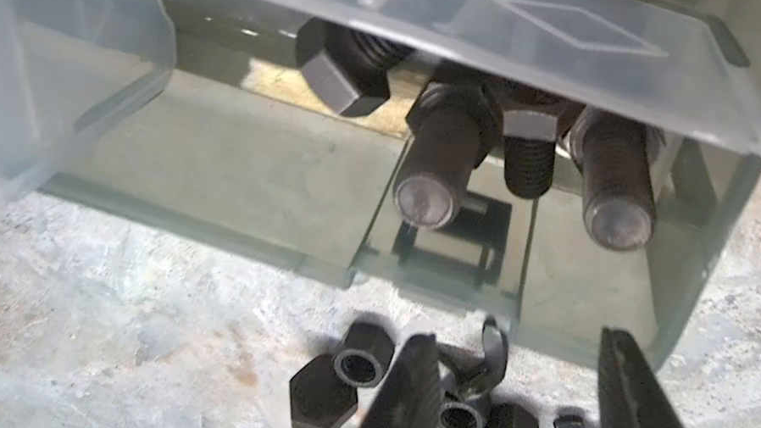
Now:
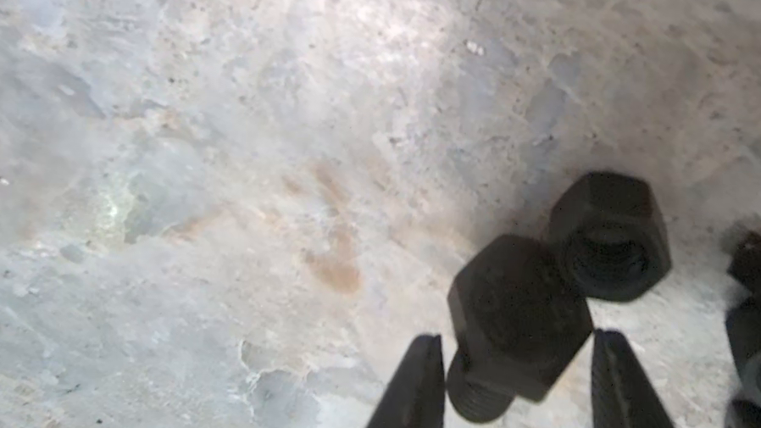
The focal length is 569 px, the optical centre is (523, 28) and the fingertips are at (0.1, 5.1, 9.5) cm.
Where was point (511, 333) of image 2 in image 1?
[311, 406]
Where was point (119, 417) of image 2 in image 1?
out of view
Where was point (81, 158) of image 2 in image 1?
[113, 324]
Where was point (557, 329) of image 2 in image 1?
[336, 402]
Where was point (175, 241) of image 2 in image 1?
[162, 364]
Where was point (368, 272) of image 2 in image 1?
[261, 375]
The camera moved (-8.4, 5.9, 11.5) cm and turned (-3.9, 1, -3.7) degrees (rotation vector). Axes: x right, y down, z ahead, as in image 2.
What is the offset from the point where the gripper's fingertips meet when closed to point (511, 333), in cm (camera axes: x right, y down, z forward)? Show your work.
In image 1: (311, 406)
Lens distortion: small
Without the rotation = (311, 406) rotated by (3.9, -1, 3.7) degrees = (286, 341)
Disparity in x = 286 - 511 = -225 px
Pixels from centre = 286 - 523 = -237 px
Depth = (focal length * move right - pixels from centre * move ahead) / disparity = (569 * (-8.4) - (-237) * 11.5) / (-225) = (-4779.6 - (-2725.5)) / (-225) = -2054.1 / (-225) = 9.1 cm
Right of the camera: about -0.2 cm
Down from the camera: about 4.5 cm
From the fingertips = (right, down, depth) - fingertips = (-0.2, 4.5, 9.1) - (0.1, 5.1, 9.5) = (-0.3, -0.6, -0.4) cm
Between the fingers? yes
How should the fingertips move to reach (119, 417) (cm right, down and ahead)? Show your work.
In image 1: out of view, so can't triangulate
Depth by eye: about 15.4 cm
Right of the camera: about -11.0 cm
Down from the camera: about 9.8 cm
From the fingertips = (right, down, depth) - fingertips = (-11.0, 9.8, 15.4) - (0.1, 5.1, 9.5) = (-11.1, 4.7, 5.9) cm
Between the fingers? no
